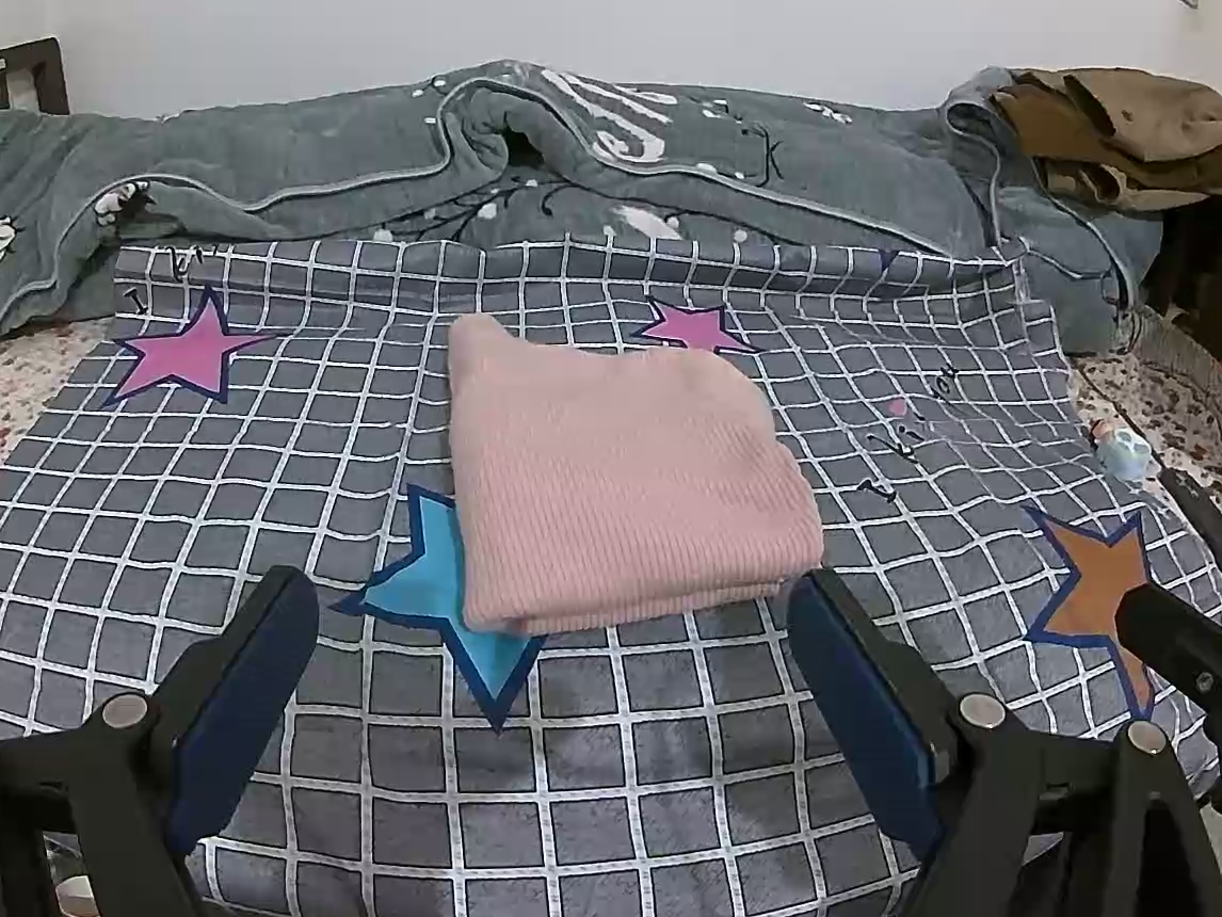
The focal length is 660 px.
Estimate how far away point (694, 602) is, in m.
0.331
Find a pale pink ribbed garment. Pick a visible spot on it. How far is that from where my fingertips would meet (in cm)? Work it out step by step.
Where the fingertips would meet: pixel (553, 569), depth ≈ 13.1 cm
Pale pink ribbed garment: pixel (618, 486), depth ≈ 35.9 cm
Ahead = object depth - fingertip depth = 35.9 - 13.1 = 22.8 cm
Right of the fingertips ≈ 3.6 cm
Down from the fingertips ≈ 1.4 cm
Straight-line distance = sqrt(ahead^2 + right^2 + down^2) = sqrt(22.8^2 + 3.6^2 + 1.4^2) = 23.1 cm
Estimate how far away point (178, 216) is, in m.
0.570
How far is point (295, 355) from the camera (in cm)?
53.7
